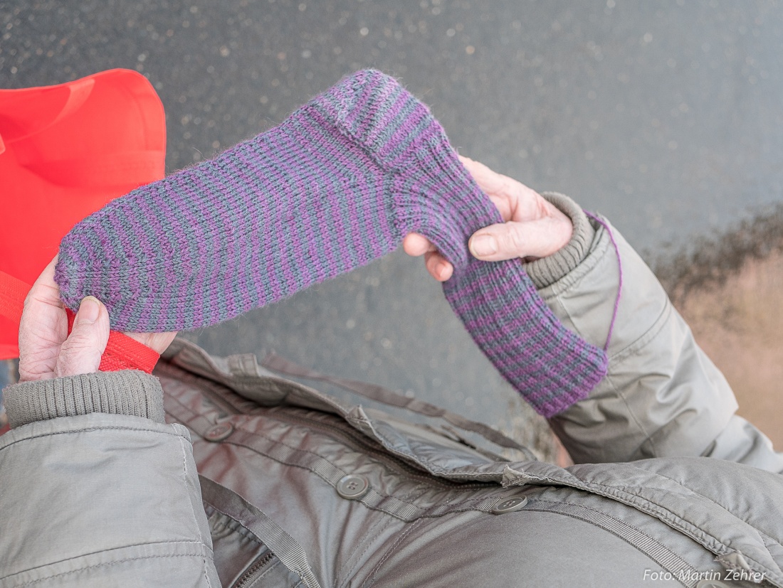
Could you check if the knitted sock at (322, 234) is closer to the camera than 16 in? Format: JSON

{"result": false}

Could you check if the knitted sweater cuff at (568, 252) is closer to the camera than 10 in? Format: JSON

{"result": false}

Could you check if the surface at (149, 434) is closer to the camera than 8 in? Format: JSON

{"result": false}

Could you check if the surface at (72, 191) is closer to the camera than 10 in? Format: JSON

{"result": false}

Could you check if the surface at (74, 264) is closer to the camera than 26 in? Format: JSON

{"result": true}

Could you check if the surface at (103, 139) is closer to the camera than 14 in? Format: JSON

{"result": false}

